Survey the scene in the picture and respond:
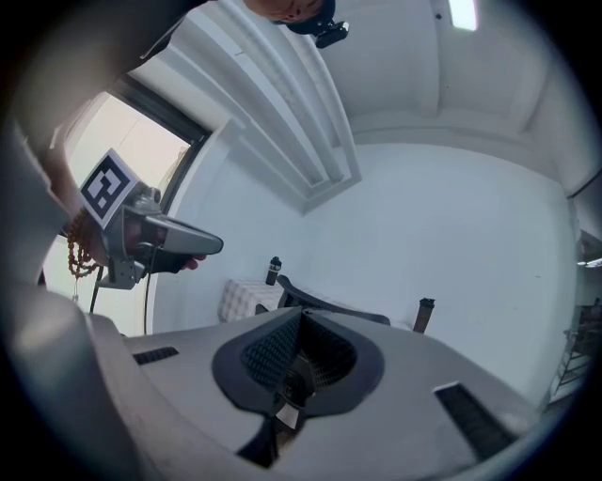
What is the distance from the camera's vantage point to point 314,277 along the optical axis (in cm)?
119.1

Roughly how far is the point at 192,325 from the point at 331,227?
4.149 feet

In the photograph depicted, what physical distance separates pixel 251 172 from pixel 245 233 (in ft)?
1.363

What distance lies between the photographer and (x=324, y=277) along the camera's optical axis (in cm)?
115.2

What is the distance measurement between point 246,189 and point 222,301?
0.746 meters

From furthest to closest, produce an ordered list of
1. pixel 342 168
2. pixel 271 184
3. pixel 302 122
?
pixel 342 168 > pixel 271 184 > pixel 302 122

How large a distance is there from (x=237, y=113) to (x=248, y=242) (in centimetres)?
82.9

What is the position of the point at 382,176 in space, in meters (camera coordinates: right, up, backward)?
(0.724, 0.561, -1.126)

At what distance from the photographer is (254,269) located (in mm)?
1023

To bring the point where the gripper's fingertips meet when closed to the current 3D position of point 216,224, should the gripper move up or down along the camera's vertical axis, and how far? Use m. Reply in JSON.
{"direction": "up", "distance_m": 0.128}

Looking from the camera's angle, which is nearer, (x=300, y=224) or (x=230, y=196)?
(x=230, y=196)

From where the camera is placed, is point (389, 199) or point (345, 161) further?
point (345, 161)

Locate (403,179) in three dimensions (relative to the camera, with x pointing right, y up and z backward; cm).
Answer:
(87.5, 50.1, -101.9)

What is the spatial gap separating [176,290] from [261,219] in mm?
703

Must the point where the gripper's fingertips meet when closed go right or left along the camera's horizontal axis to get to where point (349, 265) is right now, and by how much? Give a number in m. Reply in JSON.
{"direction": "right", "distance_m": 0.380}

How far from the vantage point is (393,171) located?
1.082 meters

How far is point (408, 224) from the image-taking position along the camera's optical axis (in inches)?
36.55

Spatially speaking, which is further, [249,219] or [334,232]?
[334,232]

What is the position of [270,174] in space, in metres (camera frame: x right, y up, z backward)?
(-0.242, 0.487, -1.014)

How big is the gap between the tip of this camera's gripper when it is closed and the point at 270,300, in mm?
676

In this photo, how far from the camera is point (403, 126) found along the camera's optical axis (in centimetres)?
120.5

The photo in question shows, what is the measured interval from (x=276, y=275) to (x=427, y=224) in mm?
1199

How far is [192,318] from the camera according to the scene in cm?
65.2

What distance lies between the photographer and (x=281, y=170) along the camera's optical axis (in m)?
1.100

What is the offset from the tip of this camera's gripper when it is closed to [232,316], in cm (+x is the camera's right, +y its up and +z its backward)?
(-39.8, -40.4, -61.4)

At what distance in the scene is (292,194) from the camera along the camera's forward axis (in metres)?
1.258

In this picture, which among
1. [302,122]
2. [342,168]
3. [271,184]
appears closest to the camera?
[302,122]
